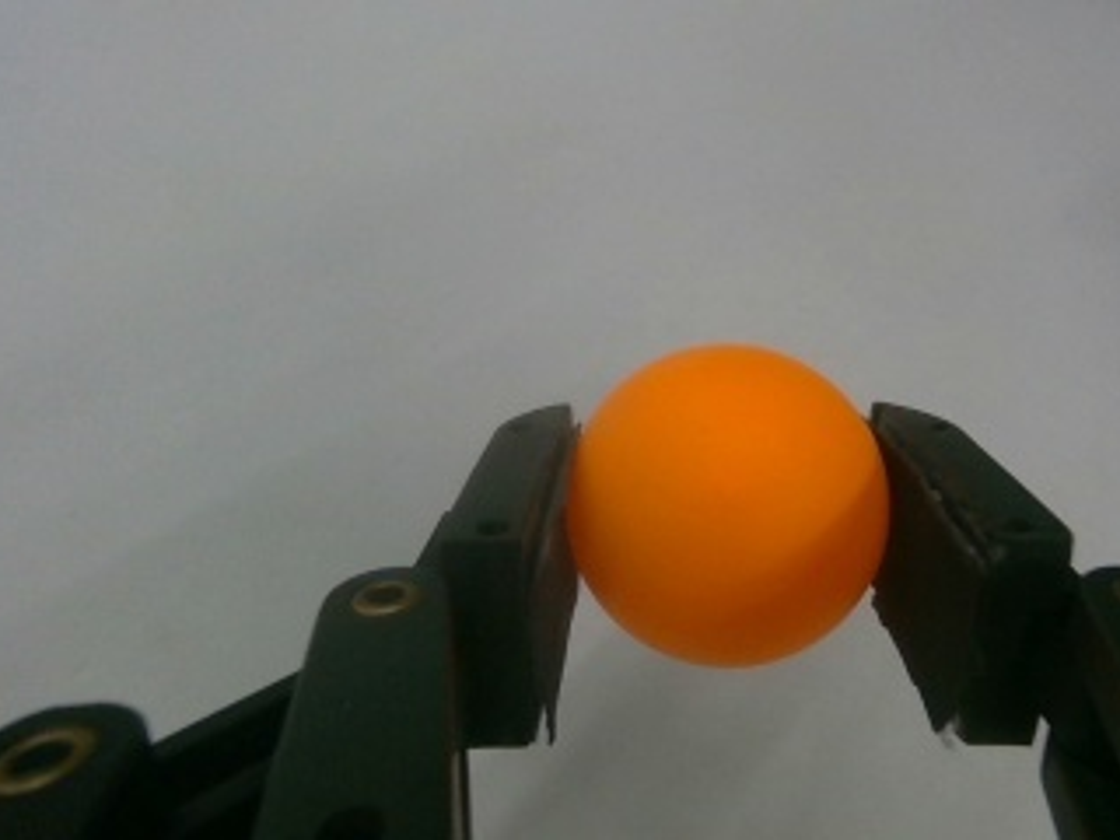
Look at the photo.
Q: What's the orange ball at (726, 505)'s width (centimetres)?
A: Around 3.5 centimetres.
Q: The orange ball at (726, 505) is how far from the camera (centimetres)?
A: Around 7.0 centimetres.
